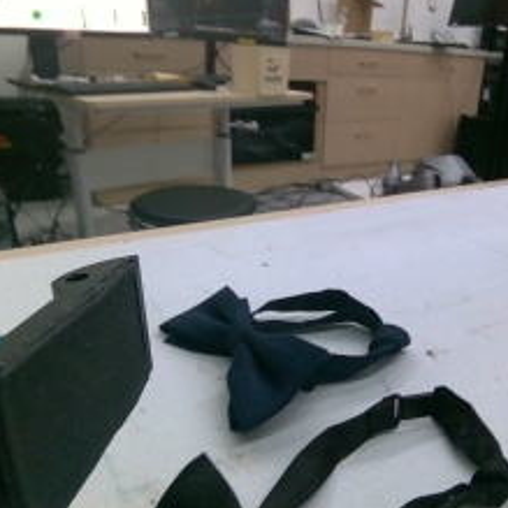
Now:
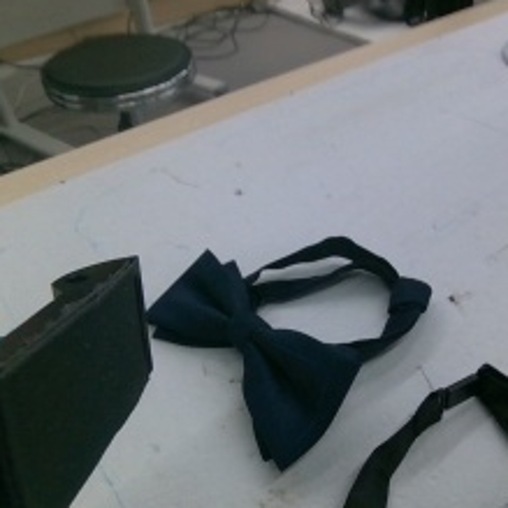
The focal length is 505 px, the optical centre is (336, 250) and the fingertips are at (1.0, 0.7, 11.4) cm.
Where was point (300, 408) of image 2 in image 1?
[270, 389]
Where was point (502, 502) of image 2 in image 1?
[436, 492]
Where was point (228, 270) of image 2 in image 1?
[240, 302]
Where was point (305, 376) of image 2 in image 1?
[279, 363]
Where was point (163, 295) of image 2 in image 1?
[181, 314]
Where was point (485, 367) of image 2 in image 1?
[442, 387]
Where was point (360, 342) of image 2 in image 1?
[336, 355]
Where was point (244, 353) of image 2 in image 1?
[235, 353]
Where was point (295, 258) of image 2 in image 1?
[296, 301]
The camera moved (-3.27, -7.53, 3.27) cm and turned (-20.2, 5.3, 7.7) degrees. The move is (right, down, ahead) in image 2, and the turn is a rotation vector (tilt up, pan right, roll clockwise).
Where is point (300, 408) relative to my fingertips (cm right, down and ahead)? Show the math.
Same point in image 1: (270, 389)
Lens distortion: small
With the camera's turn undone = (270, 389) rotated by (20.2, -5.3, -7.7) degrees = (232, 219)
Shift in y = 219 - 408 = -189 px
Pixels from centre = 219 - 250 = -31 px
Depth = (focal length * move down - pixels from centre * move ahead) / shift = (505 * (-7.53) - (-31) * 3.27) / (-189) = (-3802.65 - (-101.37)) / (-189) = -3701.28 / (-189) = 19.6 cm
Right of the camera = (x - centre x) * depth / focal length = (300 - 336) * 19.6 / 505 = -1.4 cm
Down from the camera = (y - centre y) * depth / focal length = (408 - 250) * 19.6 / 505 = 6.1 cm
From the fingertips = (right, down, depth) - fingertips = (-1.4, 6.1, 19.6) - (1.0, 0.7, 11.4) = (-2.4, 5.4, 8.2) cm
Would the fingertips close on that exact spot? no
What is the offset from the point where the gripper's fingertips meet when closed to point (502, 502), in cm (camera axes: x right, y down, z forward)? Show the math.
Same point in image 1: (436, 492)
Lens distortion: small
With the camera's turn undone = (436, 492) rotated by (20.2, -5.3, -7.7) degrees = (398, 286)
Shift in y = 286 - 502 = -216 px
Pixels from centre = 286 - 250 = 36 px
Depth = (focal length * move down - pixels from centre * move ahead) / shift = (505 * (-7.53) - 36 * 3.27) / (-216) = (-3802.65 - 117.72) / (-216) = -3920.37 / (-216) = 18.1 cm
Right of the camera = (x - centre x) * depth / focal length = (502 - 336) * 18.1 / 505 = 5.9 cm
Down from the camera = (y - centre y) * depth / focal length = (502 - 250) * 18.1 / 505 = 9.0 cm
From the fingertips = (right, down, depth) - fingertips = (5.9, 9.0, 18.1) - (1.0, 0.7, 11.4) = (4.9, 8.3, 6.7) cm
Would the fingertips close on that exact spot? no
